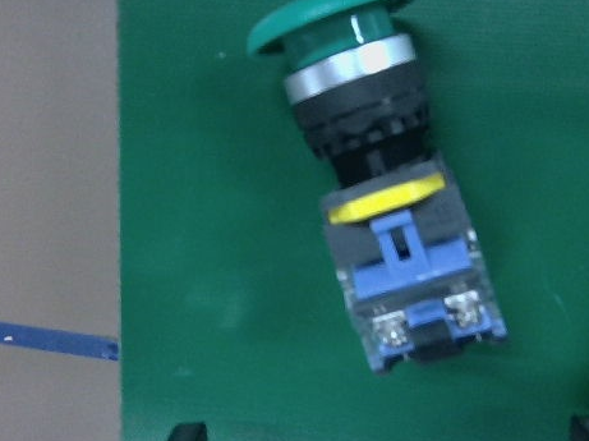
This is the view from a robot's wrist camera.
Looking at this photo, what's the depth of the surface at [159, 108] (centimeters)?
15.1 cm
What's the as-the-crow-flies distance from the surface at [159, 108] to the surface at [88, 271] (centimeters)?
11.5 cm
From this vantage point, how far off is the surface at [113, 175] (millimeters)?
234 mm
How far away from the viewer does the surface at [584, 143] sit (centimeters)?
13.3 cm
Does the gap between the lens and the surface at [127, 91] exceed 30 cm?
no
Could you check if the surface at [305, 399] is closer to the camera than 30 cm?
yes
